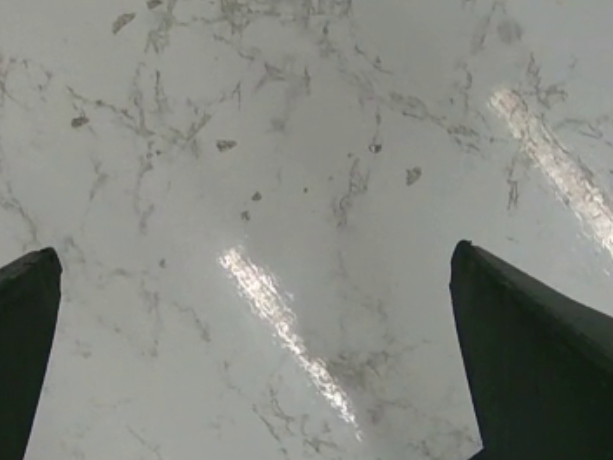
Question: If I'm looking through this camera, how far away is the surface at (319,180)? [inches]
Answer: 14.9 inches.

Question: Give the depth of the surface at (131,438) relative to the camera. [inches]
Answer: 15.4 inches.

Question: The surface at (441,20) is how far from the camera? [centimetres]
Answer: 37.0 centimetres.

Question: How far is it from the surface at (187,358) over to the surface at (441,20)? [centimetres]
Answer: 23.4 centimetres.

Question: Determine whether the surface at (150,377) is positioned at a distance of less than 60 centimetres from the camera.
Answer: Yes.

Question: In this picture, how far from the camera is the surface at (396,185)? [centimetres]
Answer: 37.7 centimetres.

